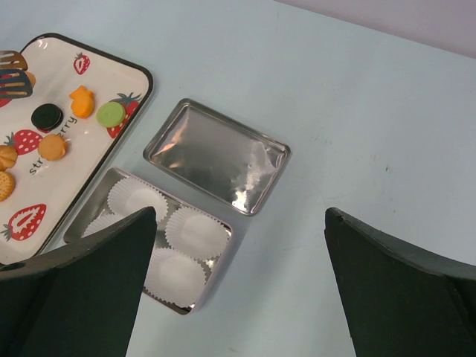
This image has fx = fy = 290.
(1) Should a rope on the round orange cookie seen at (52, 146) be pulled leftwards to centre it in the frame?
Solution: no
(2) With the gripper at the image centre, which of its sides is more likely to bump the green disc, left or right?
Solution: left
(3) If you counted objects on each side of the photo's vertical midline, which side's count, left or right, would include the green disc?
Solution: left
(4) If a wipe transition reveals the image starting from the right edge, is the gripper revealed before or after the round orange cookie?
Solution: before
